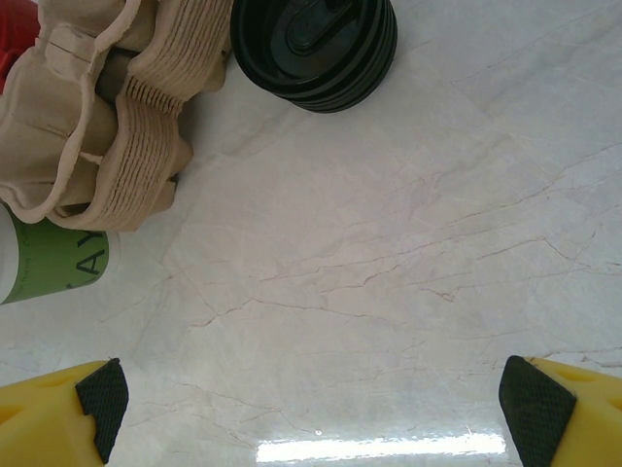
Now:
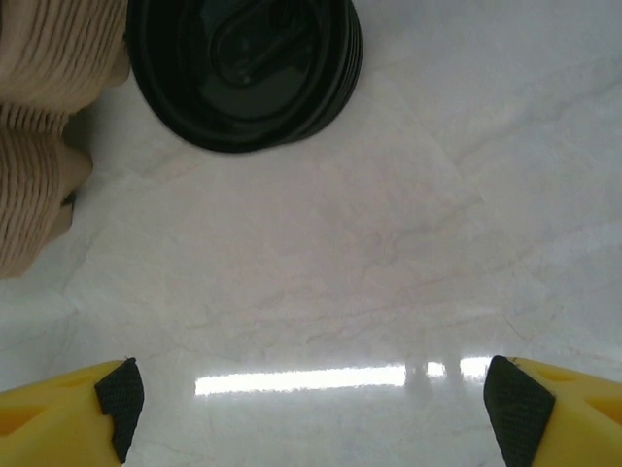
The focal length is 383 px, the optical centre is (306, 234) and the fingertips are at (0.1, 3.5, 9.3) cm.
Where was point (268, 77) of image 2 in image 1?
[325, 44]
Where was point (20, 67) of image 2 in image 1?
[162, 53]
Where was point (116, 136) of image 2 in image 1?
[211, 129]
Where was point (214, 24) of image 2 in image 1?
[289, 16]
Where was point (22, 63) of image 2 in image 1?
[163, 51]
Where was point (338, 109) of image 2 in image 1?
[380, 75]
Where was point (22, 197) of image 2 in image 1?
[150, 153]
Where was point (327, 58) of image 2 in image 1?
[366, 18]
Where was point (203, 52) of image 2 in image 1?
[280, 36]
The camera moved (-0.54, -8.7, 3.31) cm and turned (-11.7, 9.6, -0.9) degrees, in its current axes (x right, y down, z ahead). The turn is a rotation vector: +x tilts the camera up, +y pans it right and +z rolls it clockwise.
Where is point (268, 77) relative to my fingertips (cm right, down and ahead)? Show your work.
Match in image 1: (325, 44)
Lens distortion: small
Corrected for the turn = (325, 44) rotated by (11.7, -9.6, 0.9) degrees = (263, -68)
Parallax in y = -68 - 77 = -145 px
Pixels from centre = -68 - 234 = -302 px
Depth = (focal length * move down - pixels from centre * move ahead) / parallax = (383 * (-8.7) - (-302) * 3.31) / (-145) = (-3332.1 - (-999.62)) / (-145) = -2332.48 / (-145) = 16.1 cm
Right of the camera = (x - centre x) * depth / focal length = (268 - 306) * 16.1 / 383 = -1.6 cm
Down from the camera = (y - centre y) * depth / focal length = (77 - 234) * 16.1 / 383 = -6.6 cm
Offset = (right, down, depth) - fingertips = (-1.6, -6.6, 16.1) - (0.1, 3.5, 9.3) = (-1.7, -10.1, 6.8) cm
Between the fingers? no
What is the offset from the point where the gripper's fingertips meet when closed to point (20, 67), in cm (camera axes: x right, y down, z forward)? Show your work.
Match in image 1: (162, 53)
Lens distortion: small
Corrected for the turn = (162, 53) rotated by (11.7, -9.6, 0.9) degrees = (60, -81)
Parallax in y = -81 - 67 = -148 px
Pixels from centre = -81 - 234 = -315 px
Depth = (focal length * move down - pixels from centre * move ahead) / parallax = (383 * (-8.7) - (-315) * 3.31) / (-148) = (-3332.1 - (-1042.65)) / (-148) = -2289.45 / (-148) = 15.5 cm
Right of the camera = (x - centre x) * depth / focal length = (20 - 306) * 15.5 / 383 = -11.6 cm
Down from the camera = (y - centre y) * depth / focal length = (67 - 234) * 15.5 / 383 = -6.8 cm
Offset = (right, down, depth) - fingertips = (-11.6, -6.8, 15.5) - (0.1, 3.5, 9.3) = (-11.7, -10.3, 6.2) cm
Between the fingers? no
